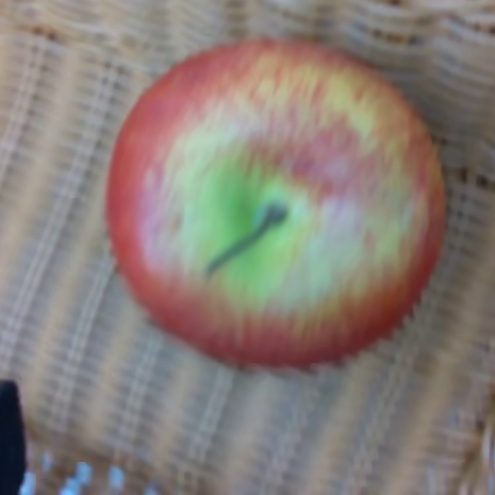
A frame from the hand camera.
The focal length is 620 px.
the tan basket z-depth (metres) = 0.205
object width the apple (metres) = 0.072
